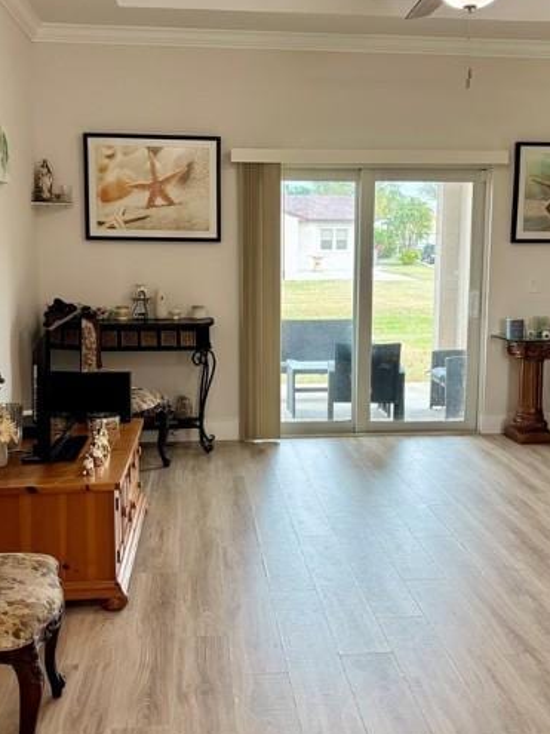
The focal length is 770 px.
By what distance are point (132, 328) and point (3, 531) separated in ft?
7.64

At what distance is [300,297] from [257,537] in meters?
2.30

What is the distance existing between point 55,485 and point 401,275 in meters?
3.46

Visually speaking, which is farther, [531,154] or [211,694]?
[531,154]

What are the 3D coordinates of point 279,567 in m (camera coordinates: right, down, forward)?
(0.02, 0.92, 3.61)

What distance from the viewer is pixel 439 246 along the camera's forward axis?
581 centimetres

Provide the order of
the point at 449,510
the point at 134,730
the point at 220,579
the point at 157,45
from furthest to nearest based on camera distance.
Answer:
the point at 157,45 > the point at 449,510 > the point at 220,579 > the point at 134,730

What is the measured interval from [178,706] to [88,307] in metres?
3.34

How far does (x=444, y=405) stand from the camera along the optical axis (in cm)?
604

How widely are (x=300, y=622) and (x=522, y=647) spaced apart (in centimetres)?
85

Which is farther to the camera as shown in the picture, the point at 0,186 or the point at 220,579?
the point at 0,186

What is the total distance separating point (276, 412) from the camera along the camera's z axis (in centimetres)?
575

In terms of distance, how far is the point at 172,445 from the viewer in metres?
5.66

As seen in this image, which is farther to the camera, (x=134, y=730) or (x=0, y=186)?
(x=0, y=186)

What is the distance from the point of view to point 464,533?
3999 mm

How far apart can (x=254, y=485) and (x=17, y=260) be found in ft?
6.55

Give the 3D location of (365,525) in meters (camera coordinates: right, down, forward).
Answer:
(0.48, 0.84, 4.13)

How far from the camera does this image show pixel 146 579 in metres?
3.48

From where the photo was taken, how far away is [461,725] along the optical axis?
95.9 inches

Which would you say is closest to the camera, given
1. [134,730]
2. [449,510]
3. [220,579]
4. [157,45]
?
[134,730]

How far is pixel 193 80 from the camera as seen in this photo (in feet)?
17.7

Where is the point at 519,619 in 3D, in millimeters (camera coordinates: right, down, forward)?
(975, 1002, 3083)

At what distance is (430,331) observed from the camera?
5.91m
